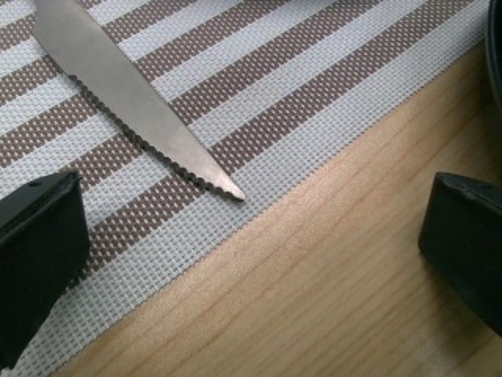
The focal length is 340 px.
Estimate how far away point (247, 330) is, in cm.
8.7
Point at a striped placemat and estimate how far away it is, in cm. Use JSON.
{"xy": [280, 74], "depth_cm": 11.9}
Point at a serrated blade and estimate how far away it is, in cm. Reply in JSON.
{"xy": [71, 36], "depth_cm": 12.4}
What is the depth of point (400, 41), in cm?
12.6
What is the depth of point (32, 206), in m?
0.07
